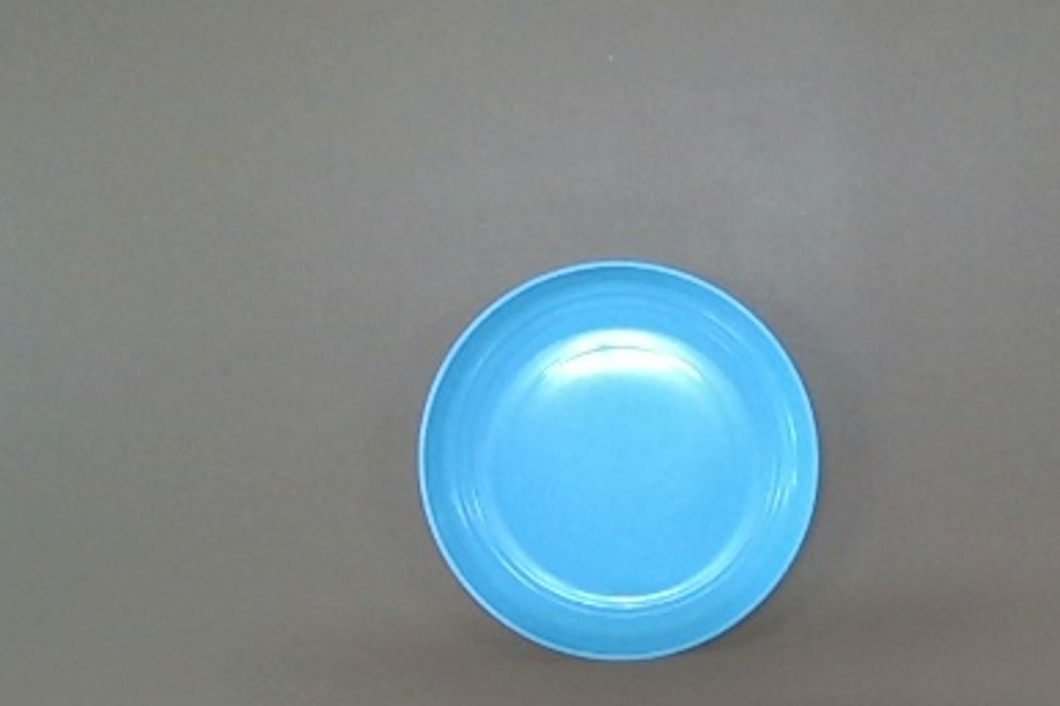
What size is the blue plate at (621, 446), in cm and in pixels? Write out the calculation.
True size ≈ 19.7 cm
Edge pixels: (619, 262), (619, 657)
Size in the image = 657 − 262 = 395 px
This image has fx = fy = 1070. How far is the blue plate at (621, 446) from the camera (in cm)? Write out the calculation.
Distance = focal length × true size / size in the image = 1070 × 19.7 / 395 = 53.4 cm
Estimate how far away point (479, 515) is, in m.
0.542
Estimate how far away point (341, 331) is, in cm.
54.4
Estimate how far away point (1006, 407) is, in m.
0.547
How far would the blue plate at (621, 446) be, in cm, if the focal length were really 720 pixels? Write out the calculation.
Distance = focal length × true size / size in the image = 720 × 19.7 / 395 = 35.9 cm
